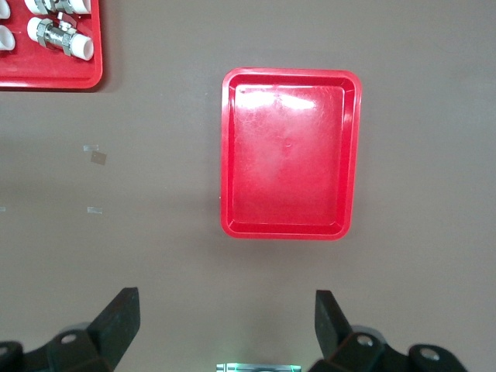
Query: Before I pick it up, is the red tray wider than 5 inches?
Result: yes
Query: Find the depth of the red tray.
Result: 24.2 inches
